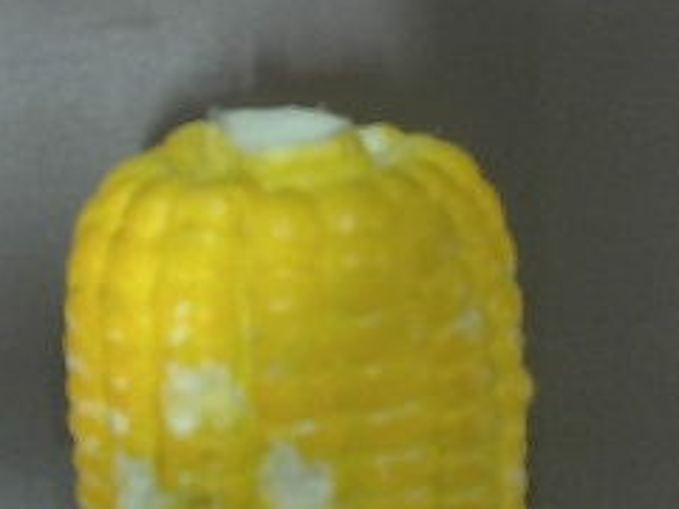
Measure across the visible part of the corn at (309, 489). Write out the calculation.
Actual size ≈ 4.7 cm
Edges: (77, 489), (524, 489)
Apparent size = 524 − 77 = 447 px
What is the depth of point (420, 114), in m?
0.166
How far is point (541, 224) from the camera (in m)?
0.170
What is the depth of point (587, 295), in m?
0.172
